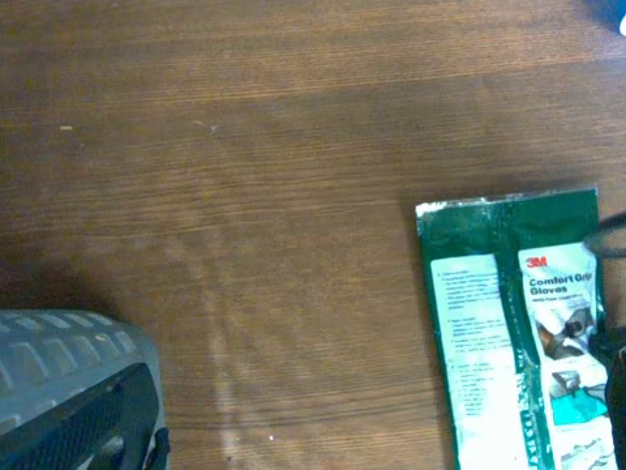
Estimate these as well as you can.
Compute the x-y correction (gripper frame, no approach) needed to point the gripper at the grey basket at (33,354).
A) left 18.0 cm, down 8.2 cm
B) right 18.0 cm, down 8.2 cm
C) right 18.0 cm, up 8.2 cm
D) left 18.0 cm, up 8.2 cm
A
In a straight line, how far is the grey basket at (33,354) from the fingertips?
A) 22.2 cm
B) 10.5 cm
A
